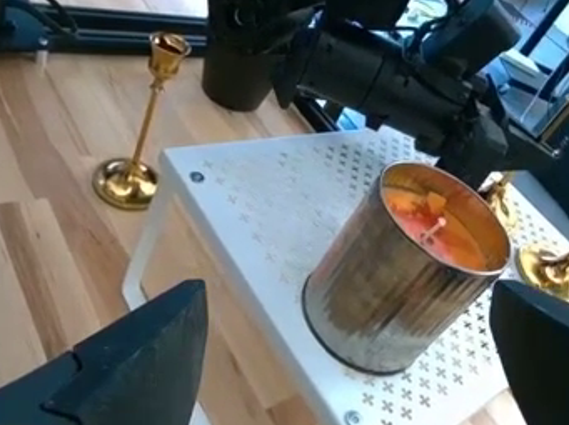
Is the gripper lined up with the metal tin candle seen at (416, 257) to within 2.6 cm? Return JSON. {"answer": false}
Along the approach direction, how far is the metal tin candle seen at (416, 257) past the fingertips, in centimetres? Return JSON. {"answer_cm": 11.9}
